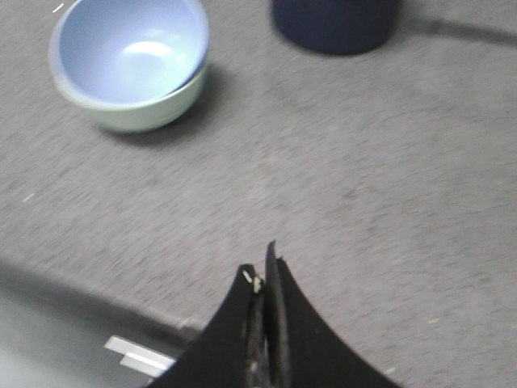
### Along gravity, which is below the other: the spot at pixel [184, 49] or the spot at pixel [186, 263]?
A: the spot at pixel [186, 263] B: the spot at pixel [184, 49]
A

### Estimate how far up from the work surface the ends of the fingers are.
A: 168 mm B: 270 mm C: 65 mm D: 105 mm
A

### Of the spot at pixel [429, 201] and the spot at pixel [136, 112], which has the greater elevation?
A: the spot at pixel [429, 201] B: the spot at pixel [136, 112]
B

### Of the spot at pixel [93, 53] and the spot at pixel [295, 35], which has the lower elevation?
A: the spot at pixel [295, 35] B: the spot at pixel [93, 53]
A

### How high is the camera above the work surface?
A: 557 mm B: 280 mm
B

